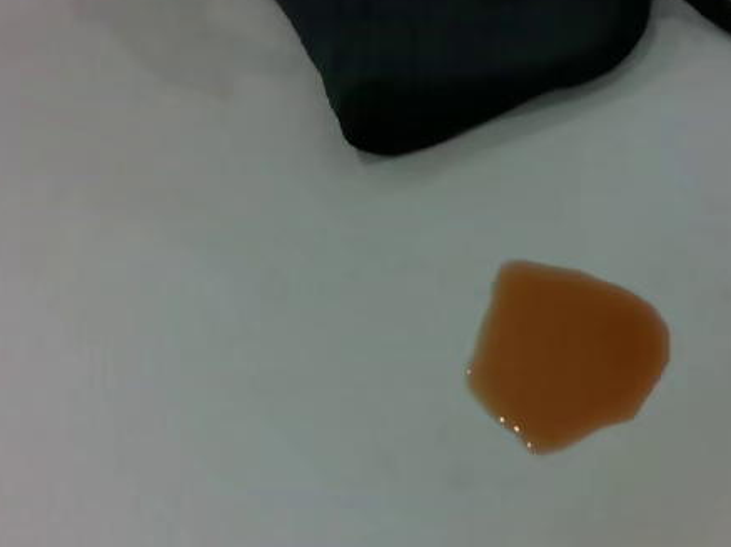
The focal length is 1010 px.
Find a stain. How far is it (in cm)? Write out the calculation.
Pixel: (571, 354)
Edges: (480, 331), (646, 397)
Apparent span = √((646 − 480)² + (397 − 331)²) = 179 px
Actual span ≈ 4.3 cm
Depth = focal length × actual span / apparent span = 1010 × 4.3 / 179 = 24.3 cm
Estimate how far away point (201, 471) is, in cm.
22.9
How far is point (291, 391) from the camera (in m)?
0.237
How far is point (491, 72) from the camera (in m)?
0.263
